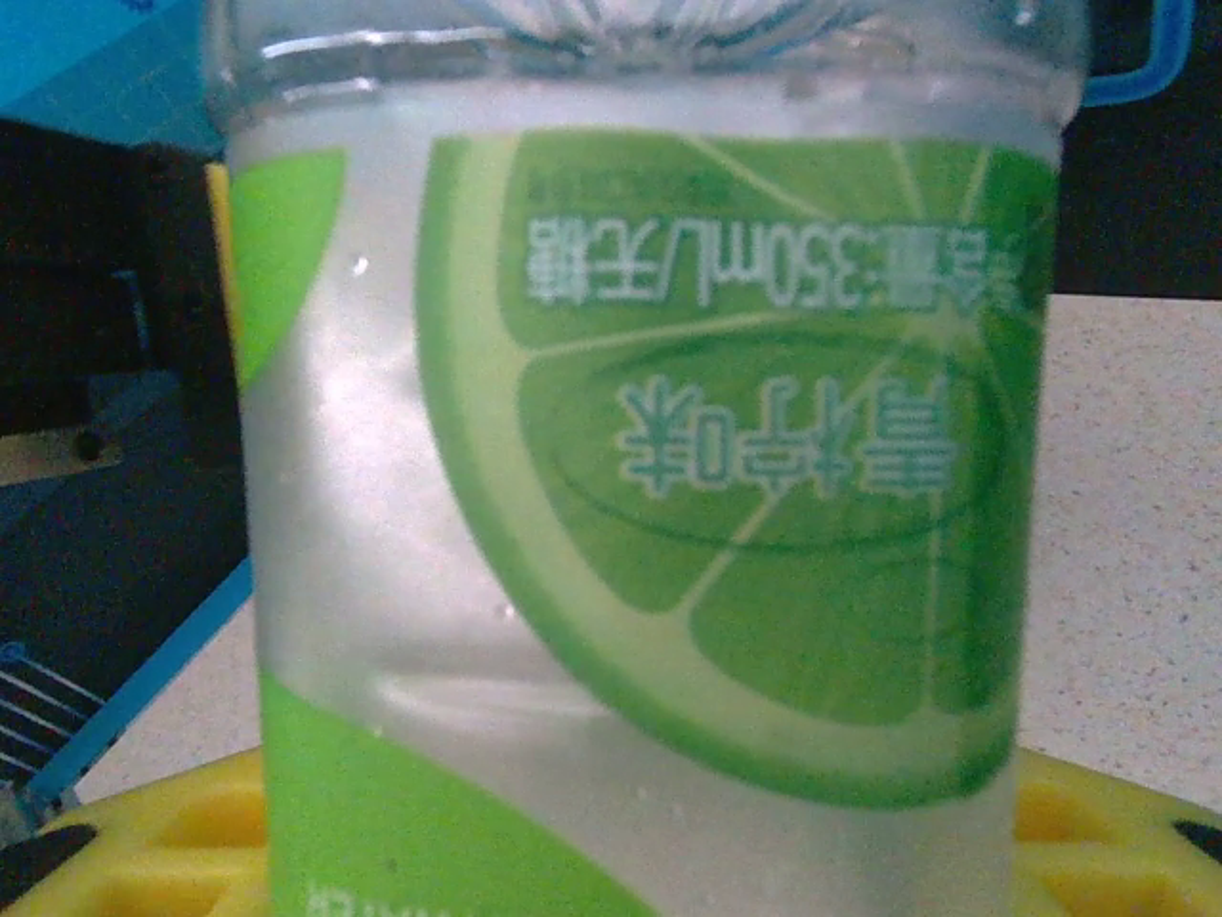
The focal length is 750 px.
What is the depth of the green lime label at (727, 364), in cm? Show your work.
Real span: about 4.4 cm
Edge pixels: (701, 762), (742, 140)
Span in pixels = sqrt((742 - 701)^2 + (762 - 140)^2) = 623 px
Distance from the camera = focal length * real span / span in pixels = 750 * 4.4 / 623 = 5.3 cm
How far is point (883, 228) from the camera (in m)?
0.053
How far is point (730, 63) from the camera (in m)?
0.052
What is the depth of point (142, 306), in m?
0.150
